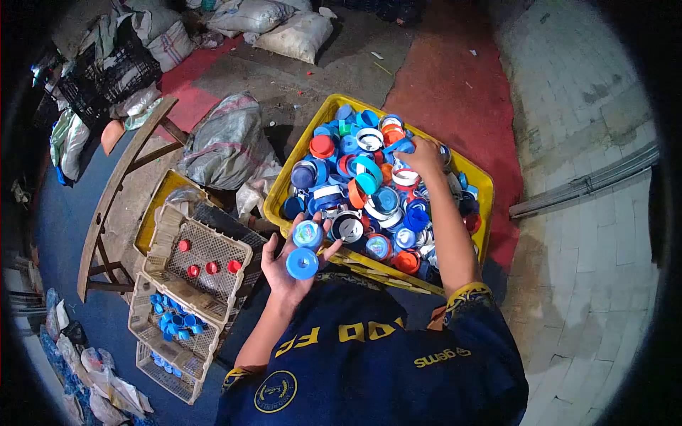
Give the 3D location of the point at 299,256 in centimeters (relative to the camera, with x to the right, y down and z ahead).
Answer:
(-6.2, 7.5, 38.4)

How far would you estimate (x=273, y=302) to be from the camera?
0.37m

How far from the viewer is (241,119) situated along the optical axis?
3.715 ft

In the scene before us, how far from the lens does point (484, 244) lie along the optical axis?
21.50 inches

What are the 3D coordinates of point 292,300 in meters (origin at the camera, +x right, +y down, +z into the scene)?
(-0.076, 0.158, 0.371)

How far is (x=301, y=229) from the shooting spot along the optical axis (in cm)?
41.7

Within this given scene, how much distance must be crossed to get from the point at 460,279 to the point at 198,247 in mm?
1047

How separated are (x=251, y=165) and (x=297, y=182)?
872mm

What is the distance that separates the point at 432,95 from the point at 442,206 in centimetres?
215.8

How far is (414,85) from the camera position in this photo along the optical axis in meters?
1.95

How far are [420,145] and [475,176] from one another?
1.092ft

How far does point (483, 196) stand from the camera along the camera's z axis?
0.62 m

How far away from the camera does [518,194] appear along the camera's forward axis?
1.55 meters

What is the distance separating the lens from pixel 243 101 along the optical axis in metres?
1.17

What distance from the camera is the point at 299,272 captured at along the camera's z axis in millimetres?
380

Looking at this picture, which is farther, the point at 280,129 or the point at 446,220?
the point at 280,129

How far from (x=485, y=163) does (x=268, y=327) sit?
2298 mm

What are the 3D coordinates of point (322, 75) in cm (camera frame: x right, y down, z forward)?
(-10.8, -133.7, 179.4)

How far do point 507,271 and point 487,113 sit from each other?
1.79m

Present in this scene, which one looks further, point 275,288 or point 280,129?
point 280,129
